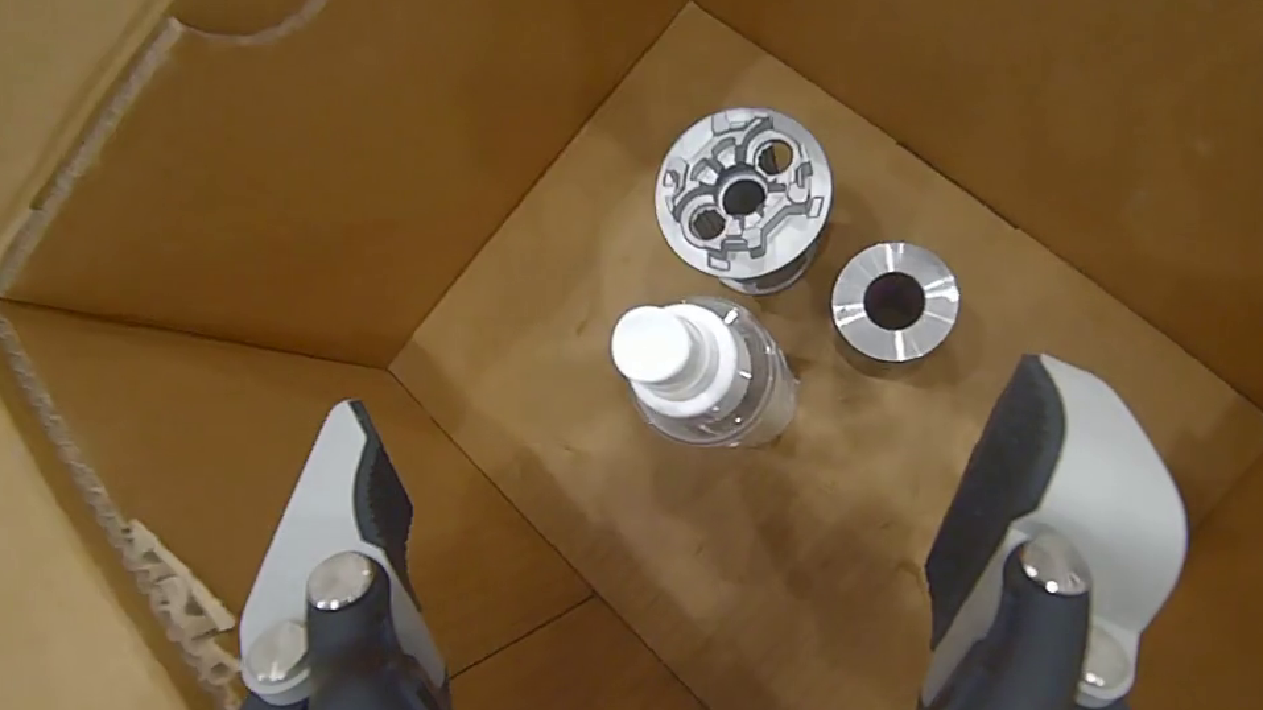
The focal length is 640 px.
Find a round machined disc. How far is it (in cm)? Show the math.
Location: (892, 296)
Opposite edges: (851, 346), (939, 258)
Size in the image = sqrt((939 - 851)**2 + (346 - 258)**2) = 124 px
Physical size ~ 4.2 cm
Depth = focal length * physical size / size in the image = 640 * 4.2 / 124 = 21.7 cm
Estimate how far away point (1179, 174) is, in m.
0.161
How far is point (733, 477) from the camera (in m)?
0.261
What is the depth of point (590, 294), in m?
0.282
